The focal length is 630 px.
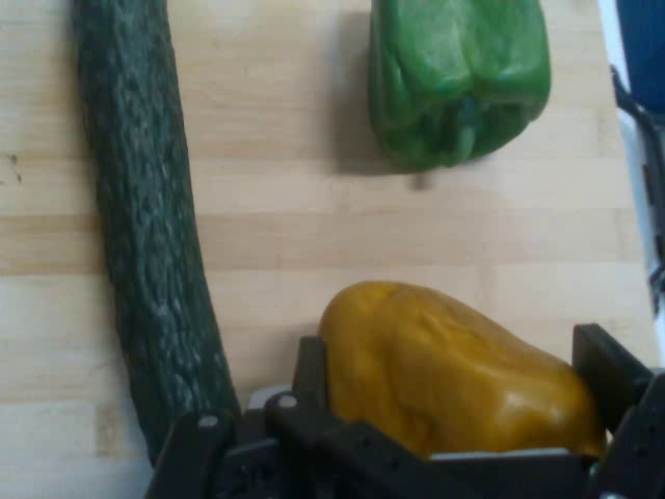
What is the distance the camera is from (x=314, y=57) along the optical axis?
0.290m

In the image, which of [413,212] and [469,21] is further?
[413,212]

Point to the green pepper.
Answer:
(456, 79)

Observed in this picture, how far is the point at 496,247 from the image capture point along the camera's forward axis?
0.904ft

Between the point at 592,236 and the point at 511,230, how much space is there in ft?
0.118

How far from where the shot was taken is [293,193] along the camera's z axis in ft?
0.893

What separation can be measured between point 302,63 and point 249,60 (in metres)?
0.024

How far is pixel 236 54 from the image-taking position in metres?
0.286

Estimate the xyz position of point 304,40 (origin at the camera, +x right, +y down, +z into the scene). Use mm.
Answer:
(-13, -96, 291)

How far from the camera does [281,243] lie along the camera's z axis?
266mm

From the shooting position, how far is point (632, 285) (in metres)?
0.275

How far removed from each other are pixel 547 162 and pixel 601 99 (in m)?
0.042

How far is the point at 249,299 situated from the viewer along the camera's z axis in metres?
0.254

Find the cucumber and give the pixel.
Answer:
[145, 230]

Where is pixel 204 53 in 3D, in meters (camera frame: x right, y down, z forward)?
(-0.058, -0.088, 0.284)

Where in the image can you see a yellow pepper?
(456,369)

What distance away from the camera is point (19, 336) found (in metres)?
0.246

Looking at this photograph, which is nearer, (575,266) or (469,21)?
(469,21)

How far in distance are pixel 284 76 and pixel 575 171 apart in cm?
13.9
